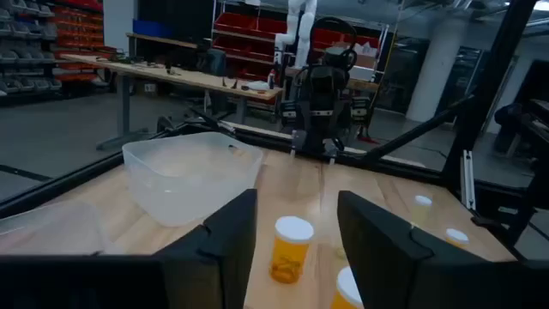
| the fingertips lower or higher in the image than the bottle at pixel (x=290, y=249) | higher |
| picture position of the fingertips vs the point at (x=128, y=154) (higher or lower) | lower |
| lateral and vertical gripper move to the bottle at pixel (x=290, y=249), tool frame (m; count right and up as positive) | (0.005, -0.149) |
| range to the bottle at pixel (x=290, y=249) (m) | 0.313 |
